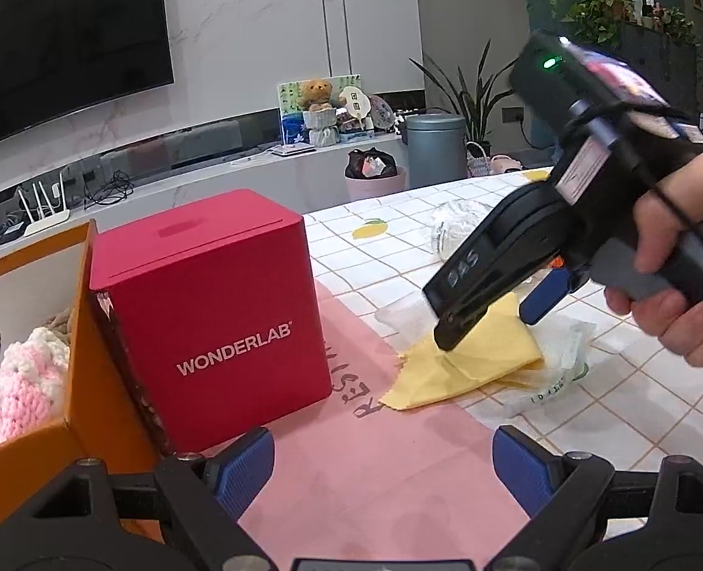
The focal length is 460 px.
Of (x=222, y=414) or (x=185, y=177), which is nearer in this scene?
(x=222, y=414)

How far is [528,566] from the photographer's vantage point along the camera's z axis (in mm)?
55

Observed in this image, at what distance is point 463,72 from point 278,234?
7.392ft

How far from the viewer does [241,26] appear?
1636 mm

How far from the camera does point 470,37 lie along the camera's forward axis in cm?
208.0

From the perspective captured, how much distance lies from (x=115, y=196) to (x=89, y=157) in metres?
0.232

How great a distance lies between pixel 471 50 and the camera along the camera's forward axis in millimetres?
2105

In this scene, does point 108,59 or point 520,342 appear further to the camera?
point 108,59

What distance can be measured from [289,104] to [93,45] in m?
0.867

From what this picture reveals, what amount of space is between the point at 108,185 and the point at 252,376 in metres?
1.740

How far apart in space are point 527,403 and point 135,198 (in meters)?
1.591

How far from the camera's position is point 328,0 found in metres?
1.736

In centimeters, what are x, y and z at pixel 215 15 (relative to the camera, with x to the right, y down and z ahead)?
(-56.2, -109.6, 157.5)

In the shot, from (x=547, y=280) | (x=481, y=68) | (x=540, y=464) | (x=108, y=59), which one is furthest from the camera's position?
(x=481, y=68)

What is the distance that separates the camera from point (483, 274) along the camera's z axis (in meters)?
0.198

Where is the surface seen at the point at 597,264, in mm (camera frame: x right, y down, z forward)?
(114, -12, 193)

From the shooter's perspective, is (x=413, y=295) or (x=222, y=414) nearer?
(x=222, y=414)

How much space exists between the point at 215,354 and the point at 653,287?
8.50 inches

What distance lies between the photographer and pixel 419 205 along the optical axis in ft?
1.988

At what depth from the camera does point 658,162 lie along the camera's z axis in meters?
0.142

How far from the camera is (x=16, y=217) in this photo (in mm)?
1475

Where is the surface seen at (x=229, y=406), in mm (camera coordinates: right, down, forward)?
(-70, 68, 250)

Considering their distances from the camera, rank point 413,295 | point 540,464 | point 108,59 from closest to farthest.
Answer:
1. point 540,464
2. point 413,295
3. point 108,59
